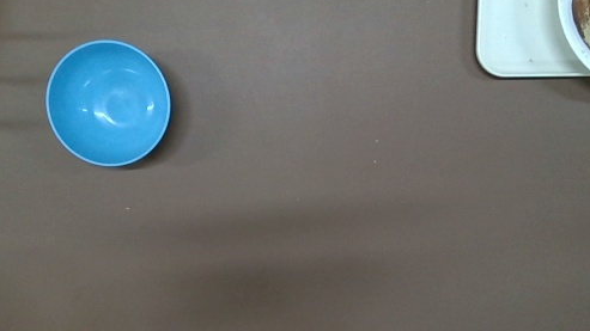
the blue bowl depth (from camera) - 54 cm
the blue bowl width estimate - 13 cm
